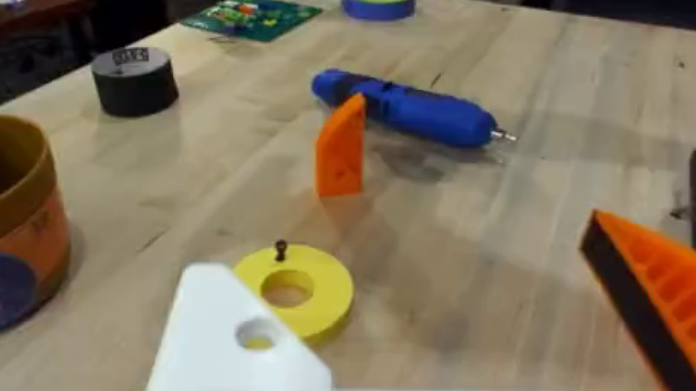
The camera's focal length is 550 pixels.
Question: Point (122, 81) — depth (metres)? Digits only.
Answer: 0.582

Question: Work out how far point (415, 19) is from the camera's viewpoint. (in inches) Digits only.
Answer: 34.5

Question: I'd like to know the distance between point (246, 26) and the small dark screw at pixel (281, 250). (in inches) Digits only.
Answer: 21.3

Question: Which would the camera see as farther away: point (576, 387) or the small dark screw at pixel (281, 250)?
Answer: small dark screw at pixel (281, 250)

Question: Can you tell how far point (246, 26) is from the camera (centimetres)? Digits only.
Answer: 83.5

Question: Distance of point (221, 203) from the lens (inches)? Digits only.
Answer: 18.9

